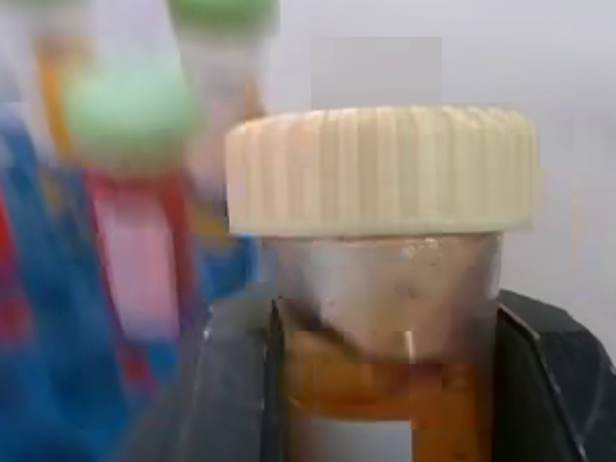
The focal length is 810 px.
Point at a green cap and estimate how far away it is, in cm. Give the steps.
Pixel: (132, 113)
Opposite edges: (66, 116), (201, 116)
Size in the image = 201 − 66 = 135 px
Actual size ≈ 3.4 cm
Depth = focal length × actual size ÷ size in the image = 810 × 3.4 ÷ 135 = 20.4 cm
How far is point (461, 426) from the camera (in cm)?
8.3
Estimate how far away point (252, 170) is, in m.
0.081
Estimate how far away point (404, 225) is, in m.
0.077
